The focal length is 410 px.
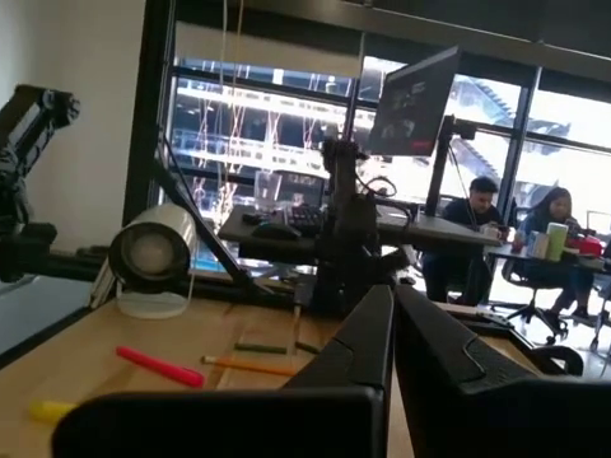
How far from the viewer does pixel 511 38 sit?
3.122 meters

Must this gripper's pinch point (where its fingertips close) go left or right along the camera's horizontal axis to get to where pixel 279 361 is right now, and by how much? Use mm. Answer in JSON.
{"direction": "left", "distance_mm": 57}

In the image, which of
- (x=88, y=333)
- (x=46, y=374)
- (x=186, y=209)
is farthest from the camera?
(x=186, y=209)

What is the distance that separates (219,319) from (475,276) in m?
2.626

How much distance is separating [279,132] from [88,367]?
3189mm

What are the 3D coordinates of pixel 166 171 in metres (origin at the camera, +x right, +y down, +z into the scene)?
(-0.240, -0.101, 0.751)

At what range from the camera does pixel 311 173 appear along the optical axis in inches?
139.39

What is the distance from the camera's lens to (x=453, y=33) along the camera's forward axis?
3.179m

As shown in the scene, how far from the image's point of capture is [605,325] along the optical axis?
3134 millimetres

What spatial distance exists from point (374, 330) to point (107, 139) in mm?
3523

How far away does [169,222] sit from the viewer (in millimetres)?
649

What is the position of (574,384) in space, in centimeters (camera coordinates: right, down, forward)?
(2.4, 1.4, 3.4)

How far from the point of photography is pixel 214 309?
0.727 meters

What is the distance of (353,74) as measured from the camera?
3384 millimetres

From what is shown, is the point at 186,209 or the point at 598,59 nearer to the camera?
the point at 186,209

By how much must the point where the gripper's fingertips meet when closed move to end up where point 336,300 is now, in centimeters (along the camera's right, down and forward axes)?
(3.7, 11.5, 66.4)

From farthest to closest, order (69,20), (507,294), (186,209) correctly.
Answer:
(507,294) → (69,20) → (186,209)

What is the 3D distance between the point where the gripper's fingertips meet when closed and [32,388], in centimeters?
48.2

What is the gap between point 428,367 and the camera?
0.067 m

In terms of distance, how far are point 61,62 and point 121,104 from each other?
18.25 inches

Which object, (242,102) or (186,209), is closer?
(186,209)

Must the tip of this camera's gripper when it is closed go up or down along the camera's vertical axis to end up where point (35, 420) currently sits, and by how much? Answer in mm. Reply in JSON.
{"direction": "down", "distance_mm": 159}

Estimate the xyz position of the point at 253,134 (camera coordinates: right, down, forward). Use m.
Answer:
(-0.424, -0.802, 3.573)

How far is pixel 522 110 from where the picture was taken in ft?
10.861

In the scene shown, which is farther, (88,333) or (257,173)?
(257,173)

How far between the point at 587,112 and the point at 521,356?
11.471ft

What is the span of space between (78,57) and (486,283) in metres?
3.435
